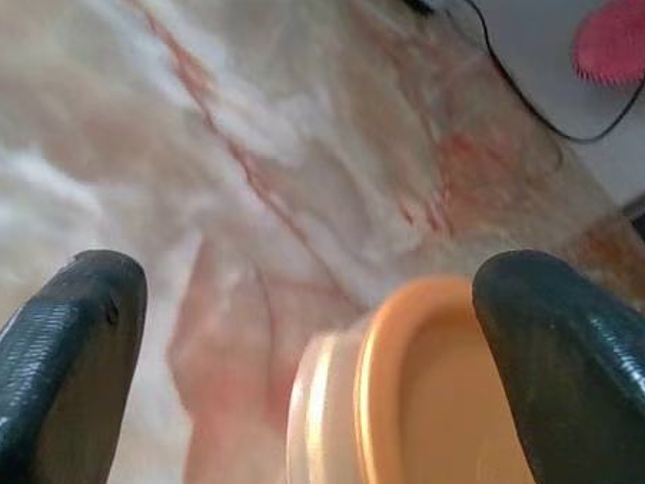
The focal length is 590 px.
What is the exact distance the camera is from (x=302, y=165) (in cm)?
27.0

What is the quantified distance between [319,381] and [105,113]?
130 mm

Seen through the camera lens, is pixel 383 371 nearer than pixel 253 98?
Yes

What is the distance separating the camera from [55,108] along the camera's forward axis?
187 mm

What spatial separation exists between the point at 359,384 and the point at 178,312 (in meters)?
0.070

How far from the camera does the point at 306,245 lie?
234mm

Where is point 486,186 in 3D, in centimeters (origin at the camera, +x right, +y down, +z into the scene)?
(11.5, -3.9, 41.8)

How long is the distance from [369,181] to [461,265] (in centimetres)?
6.8

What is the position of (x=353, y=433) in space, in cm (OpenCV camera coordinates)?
(0.6, 3.9, 11.8)

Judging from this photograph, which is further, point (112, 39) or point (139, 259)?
point (112, 39)

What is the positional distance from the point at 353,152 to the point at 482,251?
0.326 feet

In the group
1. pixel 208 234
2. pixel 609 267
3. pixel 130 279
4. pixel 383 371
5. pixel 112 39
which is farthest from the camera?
pixel 609 267

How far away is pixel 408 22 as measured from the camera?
1.791ft

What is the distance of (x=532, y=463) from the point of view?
8.7 cm

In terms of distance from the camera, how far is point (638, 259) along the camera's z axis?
0.578 metres

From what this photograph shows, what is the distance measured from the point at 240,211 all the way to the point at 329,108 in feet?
0.421

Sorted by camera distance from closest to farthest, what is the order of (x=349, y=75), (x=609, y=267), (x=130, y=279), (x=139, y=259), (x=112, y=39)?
(x=130, y=279)
(x=139, y=259)
(x=112, y=39)
(x=349, y=75)
(x=609, y=267)

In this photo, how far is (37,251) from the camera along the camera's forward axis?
0.150m

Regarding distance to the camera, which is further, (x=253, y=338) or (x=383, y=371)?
(x=253, y=338)

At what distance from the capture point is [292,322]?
20.0 centimetres

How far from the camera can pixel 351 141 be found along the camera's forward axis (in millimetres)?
319

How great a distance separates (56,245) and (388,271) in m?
0.150

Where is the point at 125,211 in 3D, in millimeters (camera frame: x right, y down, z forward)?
(-63, -10, 180)
